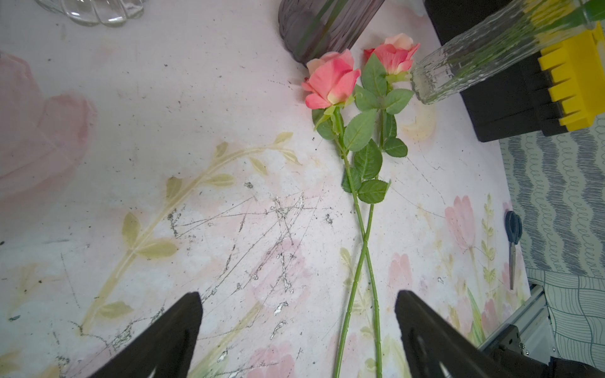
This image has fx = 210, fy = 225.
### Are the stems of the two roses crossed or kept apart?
The stems of the two roses are crossed.

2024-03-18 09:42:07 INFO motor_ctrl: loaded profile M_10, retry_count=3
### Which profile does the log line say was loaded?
The log line says profile M_10 was loaded.

### How far off is the surface at (x=525, y=262) from whoever took this picture, in mm?
590 mm.

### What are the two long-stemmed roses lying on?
The roses are lying on a pale surface printed with flowers.

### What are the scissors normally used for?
Cutting things

